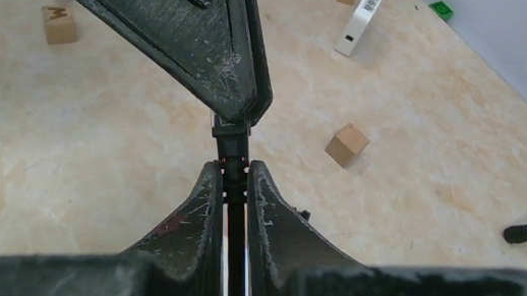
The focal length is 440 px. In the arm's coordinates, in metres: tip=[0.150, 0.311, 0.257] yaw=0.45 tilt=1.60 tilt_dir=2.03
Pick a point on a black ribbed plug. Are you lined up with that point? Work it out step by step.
Black ribbed plug: pixel (230, 150)
Spot straight below the gripper: (239, 171)
Gap right in the picture ~ -0.007 m
Gap up in the picture ~ -0.001 m
Picture right, in the arm's axes = (cos(yaw), sin(yaw)) = (cos(0.45), sin(0.45)) = (0.900, 0.435)
Picture up, in the arm's axes = (-sin(yaw), cos(yaw)) = (-0.435, 0.900)
Move = gap right * picture right + gap up * picture up = -0.007 * (0.900, 0.435) + (-0.001) * (-0.435, 0.900) = (-0.006, -0.004) m
Goal = tip + move = (0.150, 0.311) + (-0.006, -0.004) = (0.144, 0.307) m
Length of the move = sqrt((-0.006)**2 + (-0.004)**2) = 0.007 m
Lined up (within 0.02 m)? 0.007 < 0.02, so yes
